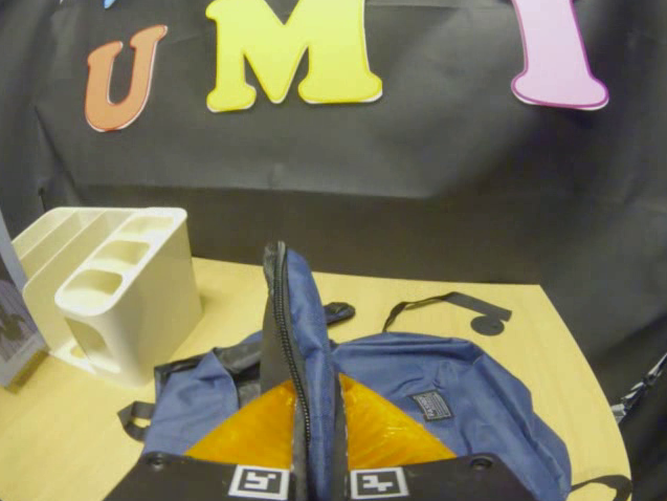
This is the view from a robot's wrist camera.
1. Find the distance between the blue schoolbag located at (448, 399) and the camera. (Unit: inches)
approximately 12.2in
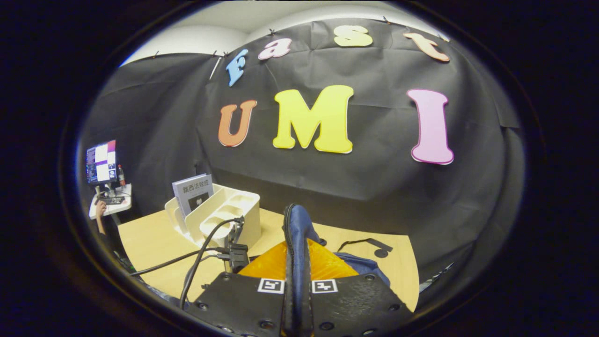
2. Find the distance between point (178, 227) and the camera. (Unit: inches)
approximately 18.2in
